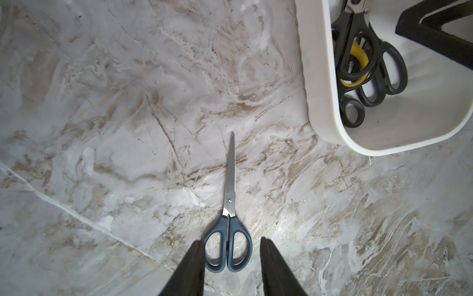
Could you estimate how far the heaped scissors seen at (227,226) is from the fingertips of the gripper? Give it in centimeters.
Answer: 12.0
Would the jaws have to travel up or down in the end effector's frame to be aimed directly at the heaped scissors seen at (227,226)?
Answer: down
